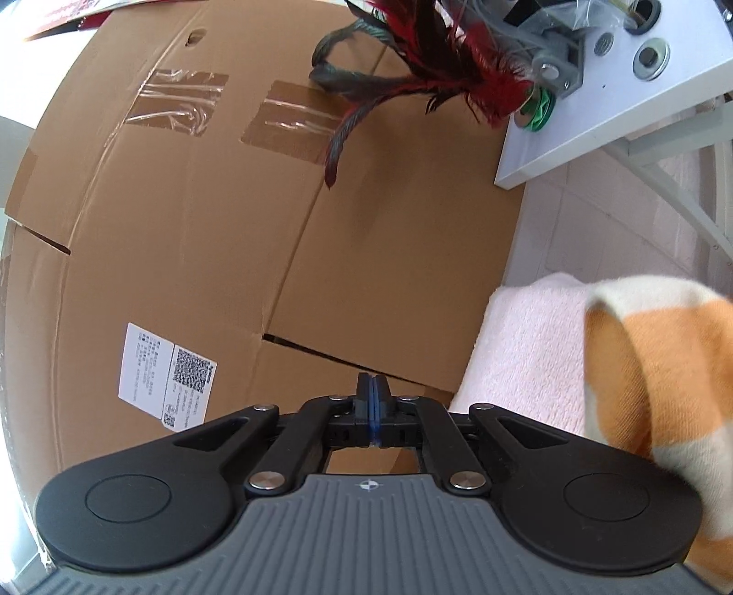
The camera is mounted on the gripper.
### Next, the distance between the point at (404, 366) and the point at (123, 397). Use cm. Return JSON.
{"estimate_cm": 25.5}

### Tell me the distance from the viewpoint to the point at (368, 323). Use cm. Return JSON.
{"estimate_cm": 26.3}

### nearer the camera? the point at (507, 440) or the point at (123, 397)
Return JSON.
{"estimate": "point at (507, 440)"}

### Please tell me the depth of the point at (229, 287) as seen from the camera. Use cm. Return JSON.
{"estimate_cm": 24.7}

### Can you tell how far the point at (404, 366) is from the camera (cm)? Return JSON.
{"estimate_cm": 26.8}

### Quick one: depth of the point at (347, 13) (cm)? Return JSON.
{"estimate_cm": 25.8}

